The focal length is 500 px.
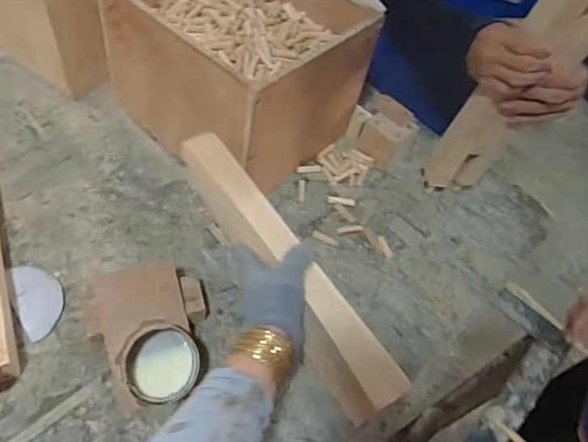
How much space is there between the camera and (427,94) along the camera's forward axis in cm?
87.9

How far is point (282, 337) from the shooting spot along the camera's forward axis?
0.469 m

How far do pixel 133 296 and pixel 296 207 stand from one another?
0.959 ft

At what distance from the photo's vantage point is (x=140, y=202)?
74.5 cm

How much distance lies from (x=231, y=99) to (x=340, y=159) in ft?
0.941

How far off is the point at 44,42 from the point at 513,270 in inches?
31.93

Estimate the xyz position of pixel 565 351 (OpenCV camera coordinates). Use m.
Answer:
(0.378, 0.181, 0.755)

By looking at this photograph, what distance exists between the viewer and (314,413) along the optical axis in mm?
614

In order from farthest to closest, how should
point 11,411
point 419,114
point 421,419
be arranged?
point 421,419 > point 419,114 > point 11,411

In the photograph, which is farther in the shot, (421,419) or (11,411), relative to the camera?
(421,419)

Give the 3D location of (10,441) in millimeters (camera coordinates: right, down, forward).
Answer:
(-311, 242, 538)

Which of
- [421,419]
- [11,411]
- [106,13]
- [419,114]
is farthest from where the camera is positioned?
[421,419]

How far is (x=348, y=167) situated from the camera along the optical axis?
33.00 inches

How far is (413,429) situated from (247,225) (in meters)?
0.773

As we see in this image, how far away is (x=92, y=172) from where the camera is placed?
2.495 feet

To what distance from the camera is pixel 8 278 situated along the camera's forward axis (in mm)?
636

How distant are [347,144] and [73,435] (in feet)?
1.971

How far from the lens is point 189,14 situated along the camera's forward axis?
2.576 feet

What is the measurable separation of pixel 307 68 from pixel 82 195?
15.05 inches

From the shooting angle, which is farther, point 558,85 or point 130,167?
point 130,167

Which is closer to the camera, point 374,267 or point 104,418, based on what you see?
point 104,418

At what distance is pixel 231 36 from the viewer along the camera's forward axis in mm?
761

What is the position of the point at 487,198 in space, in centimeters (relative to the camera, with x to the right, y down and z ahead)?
(31.4, -3.8, 85.6)
